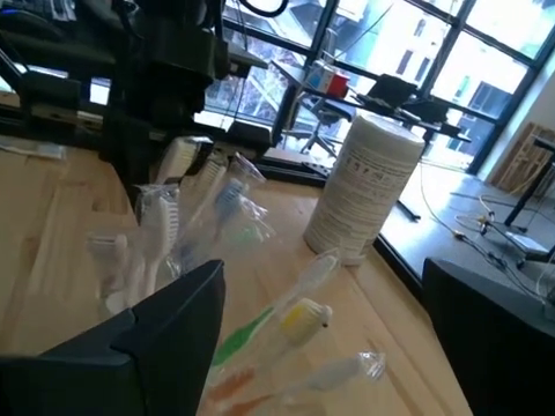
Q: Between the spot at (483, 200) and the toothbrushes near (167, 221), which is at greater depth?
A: spot at (483, 200)
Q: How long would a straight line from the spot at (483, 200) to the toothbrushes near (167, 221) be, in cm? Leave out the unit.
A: 495.9
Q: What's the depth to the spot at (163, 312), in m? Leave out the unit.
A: 0.072
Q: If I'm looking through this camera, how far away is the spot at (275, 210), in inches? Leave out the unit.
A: 26.0
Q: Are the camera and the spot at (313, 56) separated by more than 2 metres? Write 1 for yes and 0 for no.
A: 1
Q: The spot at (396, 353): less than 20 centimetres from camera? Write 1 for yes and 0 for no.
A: 0
